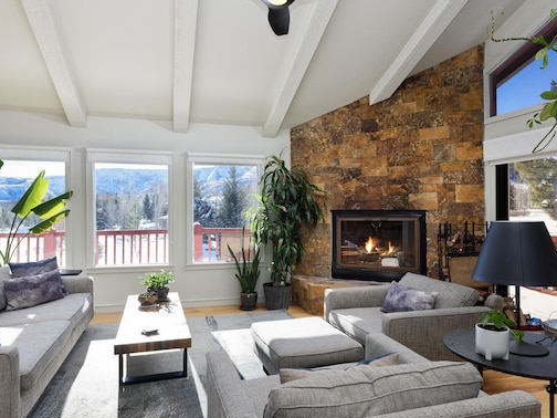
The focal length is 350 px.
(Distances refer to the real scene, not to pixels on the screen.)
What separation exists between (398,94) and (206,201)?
288cm

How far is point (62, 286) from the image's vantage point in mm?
3435

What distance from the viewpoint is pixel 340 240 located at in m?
4.91

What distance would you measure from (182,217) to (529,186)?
3984 millimetres

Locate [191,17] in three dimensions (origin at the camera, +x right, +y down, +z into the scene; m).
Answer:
(-0.79, -1.72, 3.19)

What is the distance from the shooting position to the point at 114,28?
10.9 ft

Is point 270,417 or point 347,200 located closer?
point 270,417

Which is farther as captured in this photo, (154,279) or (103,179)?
(103,179)

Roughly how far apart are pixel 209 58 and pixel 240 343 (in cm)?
300

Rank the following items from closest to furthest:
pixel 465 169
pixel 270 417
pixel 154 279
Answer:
pixel 270 417 < pixel 154 279 < pixel 465 169

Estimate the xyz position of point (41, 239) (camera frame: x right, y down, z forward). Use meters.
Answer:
(-3.13, 0.40, 4.48)

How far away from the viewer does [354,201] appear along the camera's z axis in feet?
15.9

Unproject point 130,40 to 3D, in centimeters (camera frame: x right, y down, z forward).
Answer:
(-148, -168, 350)

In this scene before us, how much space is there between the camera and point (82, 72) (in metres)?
3.84

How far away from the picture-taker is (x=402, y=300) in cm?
297

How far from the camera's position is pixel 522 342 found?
2.00m

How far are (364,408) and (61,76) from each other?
13.6 ft

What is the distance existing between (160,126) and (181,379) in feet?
11.0

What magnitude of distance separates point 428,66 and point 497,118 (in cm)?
104

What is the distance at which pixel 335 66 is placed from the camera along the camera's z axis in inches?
164

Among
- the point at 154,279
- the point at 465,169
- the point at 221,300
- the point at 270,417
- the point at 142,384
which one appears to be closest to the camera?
the point at 270,417

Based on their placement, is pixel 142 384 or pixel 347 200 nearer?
pixel 142 384

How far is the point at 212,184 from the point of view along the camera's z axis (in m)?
5.02
